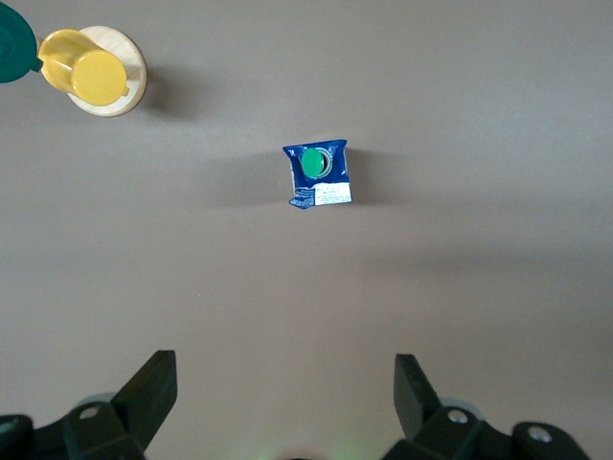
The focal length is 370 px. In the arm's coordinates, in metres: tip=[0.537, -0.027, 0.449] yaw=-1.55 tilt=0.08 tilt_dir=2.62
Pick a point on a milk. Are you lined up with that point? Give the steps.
Milk: at (320, 174)
Spot straight below the gripper: (315, 228)
Offset right in the picture ≈ 0.013 m
Offset up in the picture ≈ 0.087 m
Picture right, in the arm's axes = (cos(yaw), sin(yaw)) = (cos(-1.55), sin(-1.55)) = (0.021, -1.000)
Picture up, in the arm's axes = (-sin(yaw), cos(yaw)) = (1.000, 0.021)
Move = offset right × picture right + offset up × picture up = 0.013 × (0.021, -1.000) + 0.087 × (1.000, 0.021) = (0.087, -0.011) m
Goal = tip + move = (0.537, -0.027) + (0.087, -0.011) = (0.624, -0.038) m
Length of the move = √(0.087² + (-0.011)²) = 0.088 m
Lined up (within 0.02 m)? 0.088 ≥ 0.02, so no
